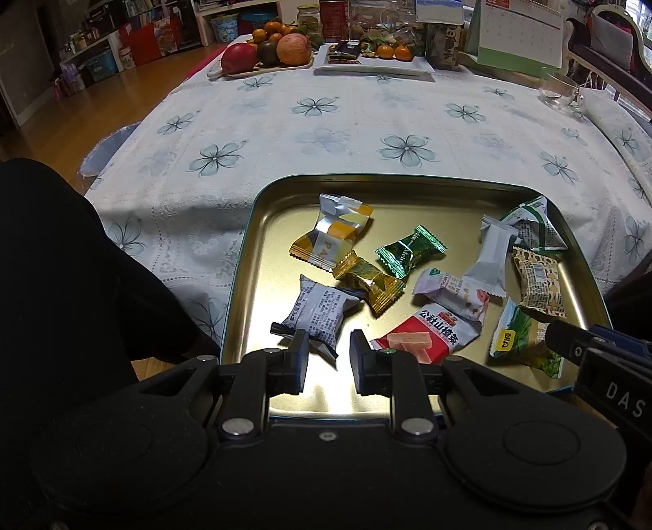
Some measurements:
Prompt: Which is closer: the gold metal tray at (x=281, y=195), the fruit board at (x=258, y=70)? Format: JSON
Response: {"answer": "gold metal tray"}

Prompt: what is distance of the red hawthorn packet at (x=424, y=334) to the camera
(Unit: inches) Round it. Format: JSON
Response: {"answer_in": 8}

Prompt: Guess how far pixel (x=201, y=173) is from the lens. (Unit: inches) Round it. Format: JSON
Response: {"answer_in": 14}

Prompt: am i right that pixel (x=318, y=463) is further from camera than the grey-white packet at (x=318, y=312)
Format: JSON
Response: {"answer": false}

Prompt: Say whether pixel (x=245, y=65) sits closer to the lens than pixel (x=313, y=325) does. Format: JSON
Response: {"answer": false}

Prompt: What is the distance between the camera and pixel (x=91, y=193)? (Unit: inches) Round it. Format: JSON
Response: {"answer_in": 15}

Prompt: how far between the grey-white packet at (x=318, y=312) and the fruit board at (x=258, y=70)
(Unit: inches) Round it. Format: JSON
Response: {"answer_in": 25}

